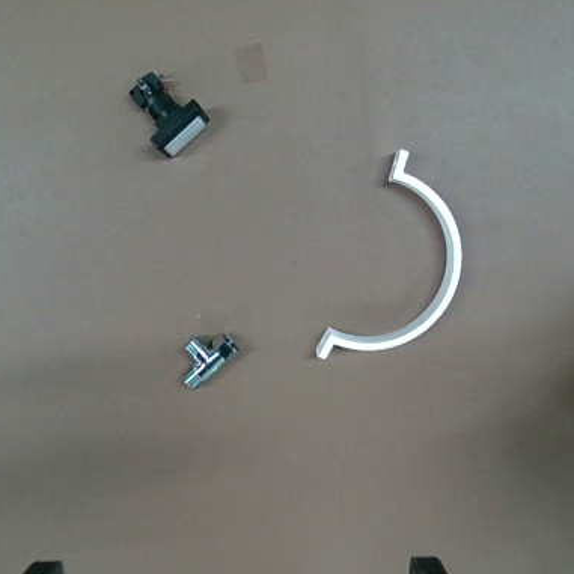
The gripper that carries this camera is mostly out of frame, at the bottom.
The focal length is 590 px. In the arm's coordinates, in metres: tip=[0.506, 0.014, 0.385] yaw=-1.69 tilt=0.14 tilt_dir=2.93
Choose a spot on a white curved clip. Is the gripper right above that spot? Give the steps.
White curved clip: at (335, 338)
Where the gripper would land: (271, 324)
Error right in the image ≈ 0.058 m
Error up in the image ≈ -0.010 m
Image right, in the arm's axes = (cos(yaw), sin(yaw)) = (cos(-1.69), sin(-1.69)) = (-0.119, -0.993)
Image up, in the arm's axes = (-sin(yaw), cos(yaw)) = (0.993, -0.119)
Move = error right · image right + error up · image up = 0.058 · (-0.119, -0.993) + (-0.010) · (0.993, -0.119) = (-0.017, -0.056) m
Target = tip + move = (0.506, 0.014) + (-0.017, -0.056) = (0.489, -0.042) m
Length of the move = √((-0.017)² + (-0.056)²) = 0.059 m
Lined up (within 0.02 m)? 0.059 ≥ 0.02, so no
